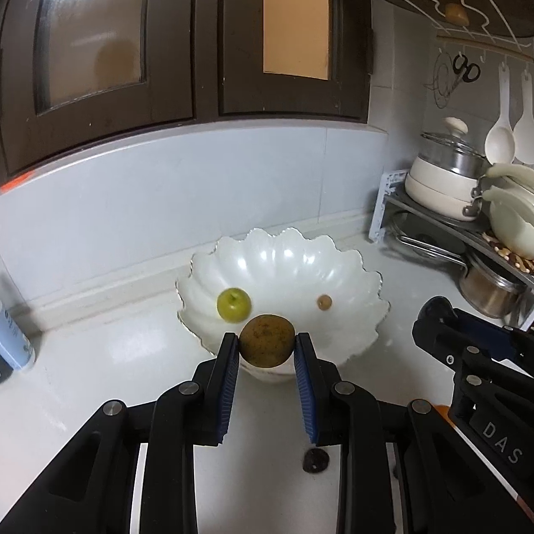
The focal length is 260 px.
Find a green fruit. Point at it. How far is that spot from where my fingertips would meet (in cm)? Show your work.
Where the fingertips would meet: pixel (265, 341), depth ≈ 13.1 cm
Green fruit: pixel (234, 304), depth ≈ 33.7 cm
Forward = object depth − fingertip depth = 33.7 − 13.1 = 20.6 cm
Right of the fingertips ≈ -4.2 cm
Down from the fingertips ≈ 0.5 cm
Total distance = √(forward² + right² + down²) = √(20.6² + (-4.2)² + 0.5²) = 21.0 cm
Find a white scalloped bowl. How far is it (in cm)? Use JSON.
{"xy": [356, 279], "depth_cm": 38.2}
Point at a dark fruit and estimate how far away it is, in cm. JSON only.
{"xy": [315, 460], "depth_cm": 20.1}
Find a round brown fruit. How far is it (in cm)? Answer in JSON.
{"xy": [267, 341], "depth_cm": 11.1}
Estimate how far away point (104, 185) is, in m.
0.29
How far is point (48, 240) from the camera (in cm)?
28.0
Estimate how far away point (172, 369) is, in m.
0.31
